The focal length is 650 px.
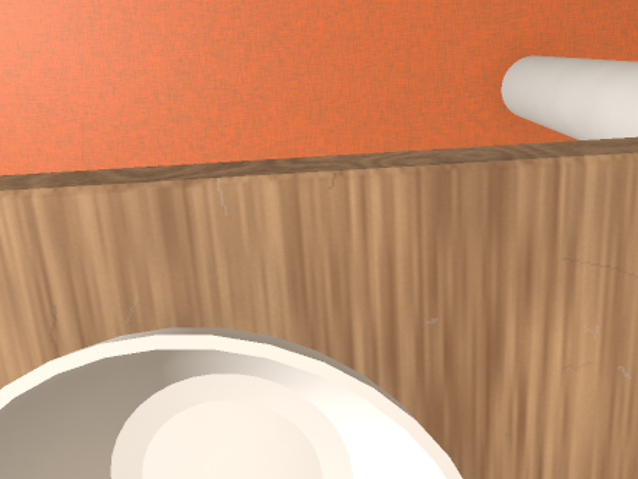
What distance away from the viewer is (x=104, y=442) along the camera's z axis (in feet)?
0.59

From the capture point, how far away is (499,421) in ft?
0.60

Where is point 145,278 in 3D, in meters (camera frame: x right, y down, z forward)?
(-0.045, 0.010, 0.172)

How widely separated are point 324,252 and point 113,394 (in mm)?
66

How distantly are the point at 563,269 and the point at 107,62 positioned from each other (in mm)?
930

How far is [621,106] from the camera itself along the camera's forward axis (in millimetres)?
562

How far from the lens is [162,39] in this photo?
37.97 inches

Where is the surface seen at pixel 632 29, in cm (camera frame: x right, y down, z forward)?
(45.3, -30.2, 94.2)

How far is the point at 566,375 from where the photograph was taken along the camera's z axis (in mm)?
177

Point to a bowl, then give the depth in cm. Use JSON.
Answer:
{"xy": [187, 478], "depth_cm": 18.5}

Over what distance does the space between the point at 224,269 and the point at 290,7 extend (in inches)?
33.37

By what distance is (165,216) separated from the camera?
0.17 meters

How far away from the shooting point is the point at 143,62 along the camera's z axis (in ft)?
3.20

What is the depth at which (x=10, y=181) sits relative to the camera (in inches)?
7.13
